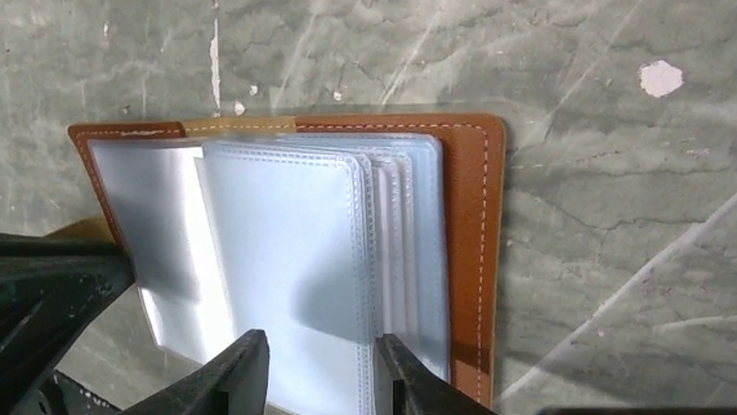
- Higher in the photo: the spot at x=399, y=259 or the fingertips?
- In the photo, the spot at x=399, y=259 appears higher than the fingertips.
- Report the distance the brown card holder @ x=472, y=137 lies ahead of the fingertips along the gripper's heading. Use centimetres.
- 2.4 centimetres or so.
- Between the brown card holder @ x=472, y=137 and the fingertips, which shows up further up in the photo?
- The brown card holder @ x=472, y=137 is further up in the photo.
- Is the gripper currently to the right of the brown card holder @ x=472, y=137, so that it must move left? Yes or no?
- No.
